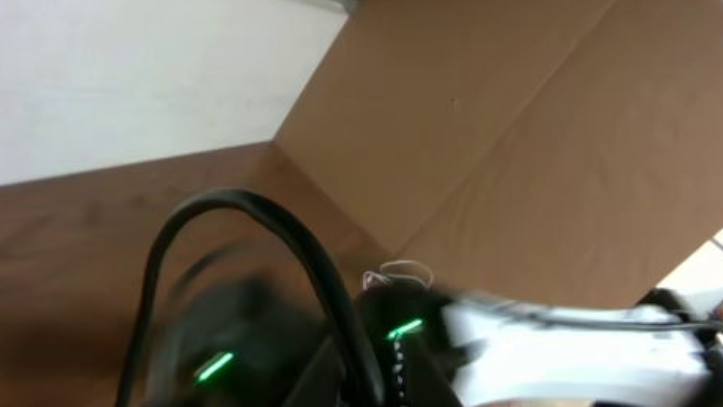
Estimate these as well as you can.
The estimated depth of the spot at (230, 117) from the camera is 101.9cm.
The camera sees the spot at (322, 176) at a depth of 121.0cm.
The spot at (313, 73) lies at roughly 115.3cm from the camera.
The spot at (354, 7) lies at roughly 106.7cm from the camera.
